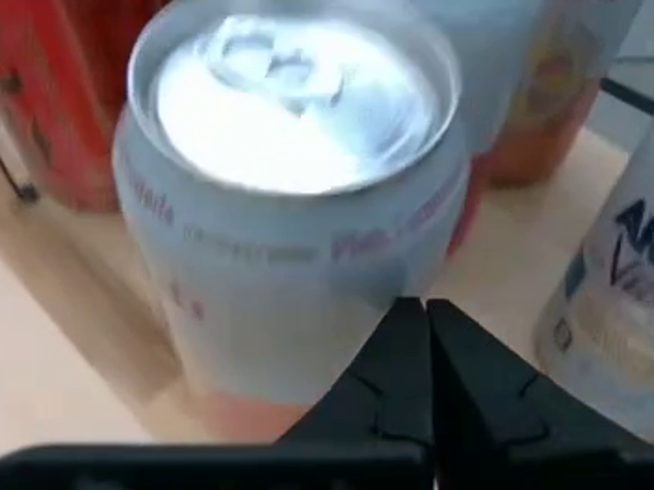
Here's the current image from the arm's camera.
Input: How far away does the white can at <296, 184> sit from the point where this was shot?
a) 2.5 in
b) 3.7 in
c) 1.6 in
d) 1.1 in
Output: b) 3.7 in
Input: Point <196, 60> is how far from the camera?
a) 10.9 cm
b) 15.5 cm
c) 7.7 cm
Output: a) 10.9 cm
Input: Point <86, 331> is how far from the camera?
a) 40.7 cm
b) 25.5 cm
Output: b) 25.5 cm
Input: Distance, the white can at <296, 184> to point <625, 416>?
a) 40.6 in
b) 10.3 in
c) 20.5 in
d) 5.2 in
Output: d) 5.2 in
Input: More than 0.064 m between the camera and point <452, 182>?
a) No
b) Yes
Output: b) Yes
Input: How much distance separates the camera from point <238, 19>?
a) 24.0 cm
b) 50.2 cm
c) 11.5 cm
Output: c) 11.5 cm
